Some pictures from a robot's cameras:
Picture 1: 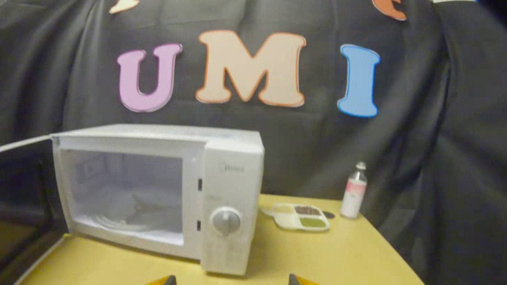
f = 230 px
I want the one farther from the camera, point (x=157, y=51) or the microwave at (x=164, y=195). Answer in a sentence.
Between the microwave at (x=164, y=195) and point (x=157, y=51), the one that lies farther from the camera is point (x=157, y=51).
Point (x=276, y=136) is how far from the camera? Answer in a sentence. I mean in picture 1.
Looking through the camera, point (x=276, y=136) is about 79.2 centimeters away.
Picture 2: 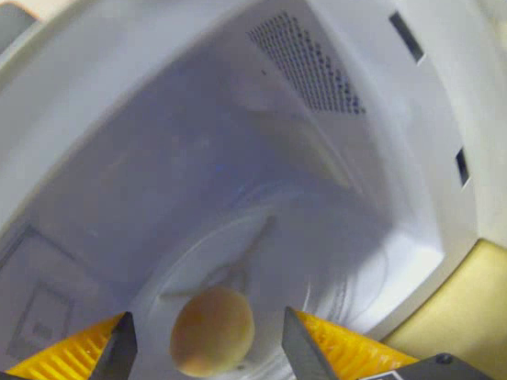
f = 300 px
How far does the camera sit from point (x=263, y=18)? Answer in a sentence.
The depth at point (x=263, y=18) is 10.2 centimeters.
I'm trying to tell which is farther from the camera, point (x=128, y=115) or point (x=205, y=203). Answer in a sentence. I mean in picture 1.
Of point (x=128, y=115) and point (x=205, y=203), the one sitting further away is point (x=128, y=115).
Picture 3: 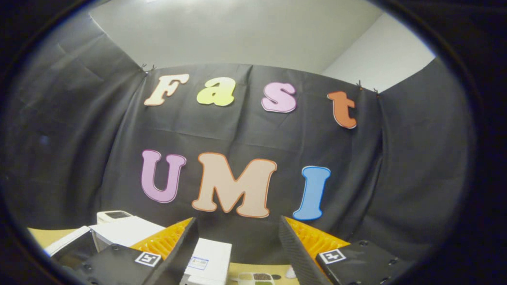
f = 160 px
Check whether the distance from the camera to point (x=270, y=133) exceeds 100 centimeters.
No.
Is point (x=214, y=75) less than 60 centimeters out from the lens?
No.
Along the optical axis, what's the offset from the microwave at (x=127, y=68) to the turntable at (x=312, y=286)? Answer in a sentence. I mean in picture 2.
Behind the microwave at (x=127, y=68), at a greater camera distance, sits the turntable at (x=312, y=286), by 13.3 centimeters.
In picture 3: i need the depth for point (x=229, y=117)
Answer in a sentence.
The image puts point (x=229, y=117) at a depth of 80.2 centimeters.
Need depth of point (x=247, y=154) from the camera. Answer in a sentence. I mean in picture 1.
Point (x=247, y=154) is at a depth of 30.3 centimeters.
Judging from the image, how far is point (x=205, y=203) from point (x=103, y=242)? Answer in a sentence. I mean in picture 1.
The distance from point (x=205, y=203) to point (x=103, y=242) is 30.6 centimeters.
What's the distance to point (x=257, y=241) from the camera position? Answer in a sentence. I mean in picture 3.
Looking through the camera, point (x=257, y=241) is about 62.6 centimeters away.
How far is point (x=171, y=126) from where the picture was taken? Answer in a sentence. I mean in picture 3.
Measured from the camera, point (x=171, y=126) is 76.5 centimeters away.
